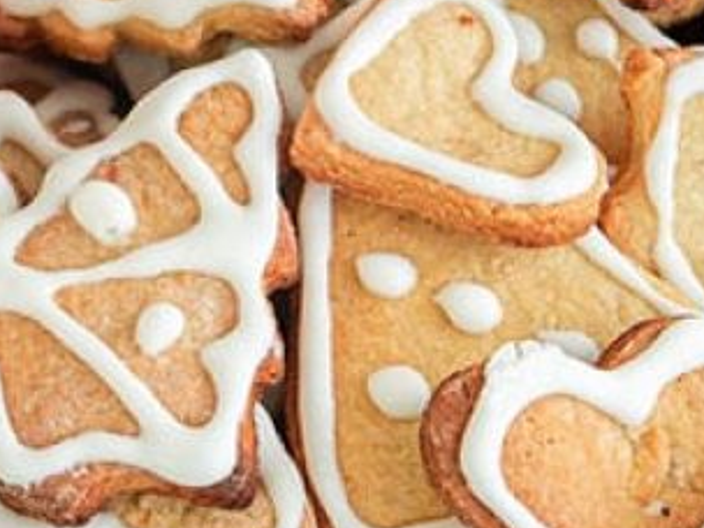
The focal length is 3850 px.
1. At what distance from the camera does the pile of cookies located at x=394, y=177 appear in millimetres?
619 mm
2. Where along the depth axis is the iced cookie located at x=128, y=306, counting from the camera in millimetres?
609 mm
